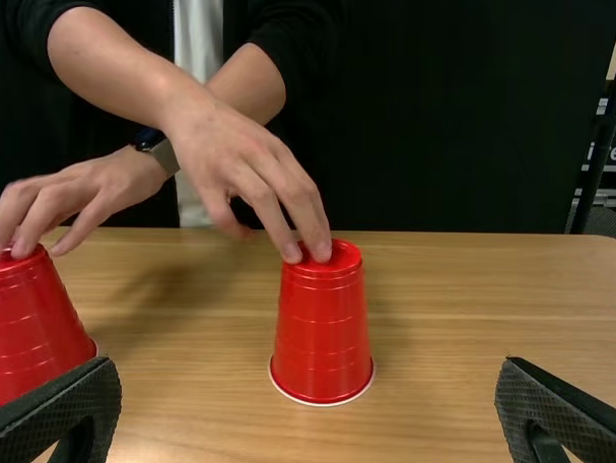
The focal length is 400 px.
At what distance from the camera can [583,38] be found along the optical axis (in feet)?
2.55

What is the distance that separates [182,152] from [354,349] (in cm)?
21.2

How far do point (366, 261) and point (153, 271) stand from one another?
0.942 feet

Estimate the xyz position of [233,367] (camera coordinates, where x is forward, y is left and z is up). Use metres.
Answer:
(0.357, 0.068, -0.124)

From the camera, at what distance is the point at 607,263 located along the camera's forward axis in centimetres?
54.0

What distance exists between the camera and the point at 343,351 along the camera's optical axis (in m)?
0.31

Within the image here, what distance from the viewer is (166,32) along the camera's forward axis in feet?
1.88

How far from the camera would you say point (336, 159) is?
2.712ft

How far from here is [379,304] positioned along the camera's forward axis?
45.0cm

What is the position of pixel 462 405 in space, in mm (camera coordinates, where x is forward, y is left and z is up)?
(316, -125, -142)

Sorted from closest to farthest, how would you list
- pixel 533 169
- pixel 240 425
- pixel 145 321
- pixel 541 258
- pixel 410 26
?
1. pixel 240 425
2. pixel 145 321
3. pixel 541 258
4. pixel 410 26
5. pixel 533 169

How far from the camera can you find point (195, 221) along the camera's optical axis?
0.68 meters

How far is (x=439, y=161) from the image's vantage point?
2.820ft

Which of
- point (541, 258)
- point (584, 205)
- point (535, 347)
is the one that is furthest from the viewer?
point (584, 205)

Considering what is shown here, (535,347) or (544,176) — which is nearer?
(535,347)

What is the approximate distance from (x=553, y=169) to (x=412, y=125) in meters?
0.37

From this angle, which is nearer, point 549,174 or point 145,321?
point 145,321

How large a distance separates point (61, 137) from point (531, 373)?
742mm

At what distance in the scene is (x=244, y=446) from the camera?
281mm

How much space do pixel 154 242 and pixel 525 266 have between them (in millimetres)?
536

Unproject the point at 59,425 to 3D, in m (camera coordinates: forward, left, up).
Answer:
(0.073, 0.047, -0.037)

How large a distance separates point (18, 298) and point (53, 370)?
70mm

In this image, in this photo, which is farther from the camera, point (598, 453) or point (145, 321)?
point (145, 321)
